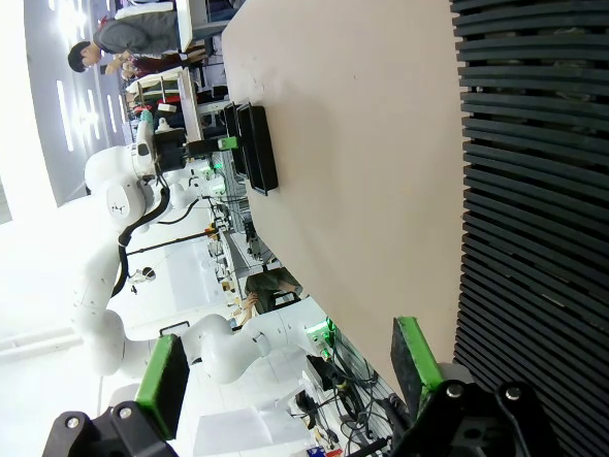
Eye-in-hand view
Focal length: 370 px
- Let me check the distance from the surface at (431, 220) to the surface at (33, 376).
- 461.9 cm
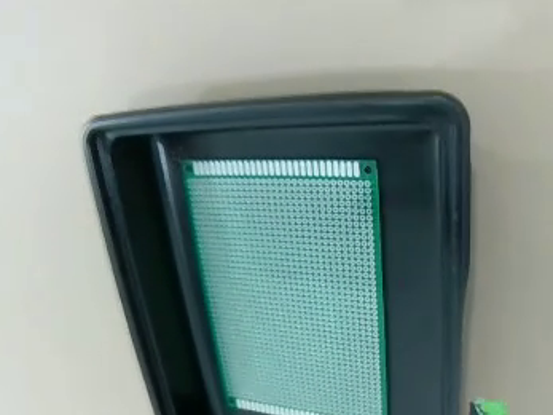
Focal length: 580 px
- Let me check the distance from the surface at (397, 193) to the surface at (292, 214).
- 4.2 cm
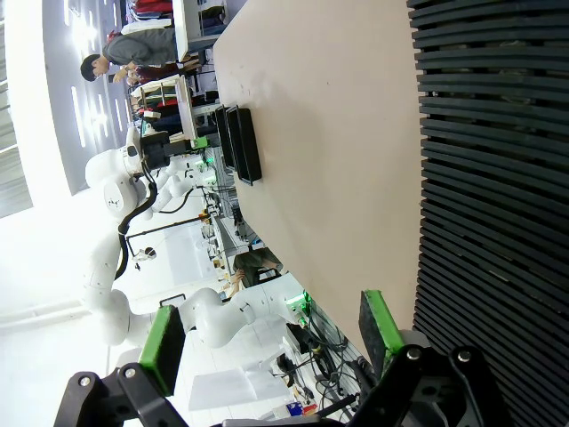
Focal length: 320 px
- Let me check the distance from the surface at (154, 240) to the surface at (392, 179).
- 281.8 cm
